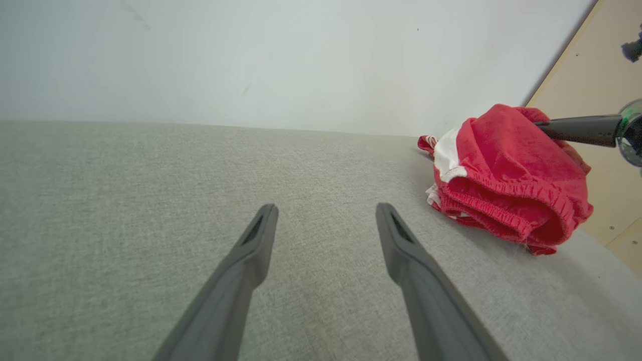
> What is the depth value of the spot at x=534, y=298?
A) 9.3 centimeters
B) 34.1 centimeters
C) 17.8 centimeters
C
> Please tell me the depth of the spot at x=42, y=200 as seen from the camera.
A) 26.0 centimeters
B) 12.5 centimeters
B
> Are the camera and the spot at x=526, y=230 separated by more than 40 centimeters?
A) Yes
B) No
B
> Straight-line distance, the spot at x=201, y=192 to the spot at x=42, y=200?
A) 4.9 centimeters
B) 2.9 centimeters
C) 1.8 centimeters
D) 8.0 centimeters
D
